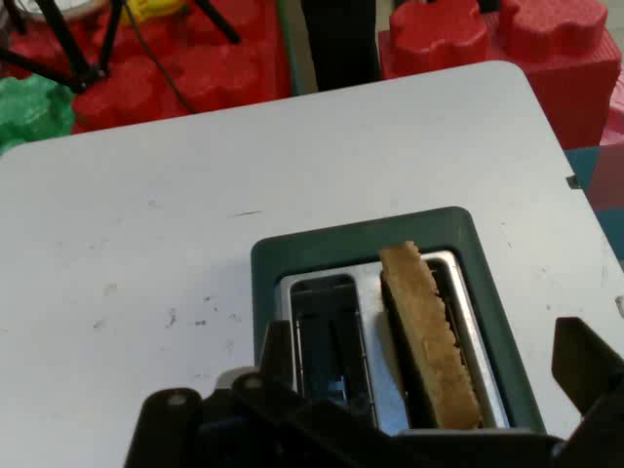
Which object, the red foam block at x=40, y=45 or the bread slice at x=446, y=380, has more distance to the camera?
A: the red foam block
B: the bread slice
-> A
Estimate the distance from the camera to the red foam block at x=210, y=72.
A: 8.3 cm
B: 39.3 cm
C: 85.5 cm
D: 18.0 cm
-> C
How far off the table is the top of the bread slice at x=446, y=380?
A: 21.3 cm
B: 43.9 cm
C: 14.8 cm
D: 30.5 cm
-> A
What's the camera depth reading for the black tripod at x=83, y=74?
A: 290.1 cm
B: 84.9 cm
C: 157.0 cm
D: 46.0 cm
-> B
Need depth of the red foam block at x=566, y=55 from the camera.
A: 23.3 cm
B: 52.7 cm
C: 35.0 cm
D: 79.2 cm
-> D
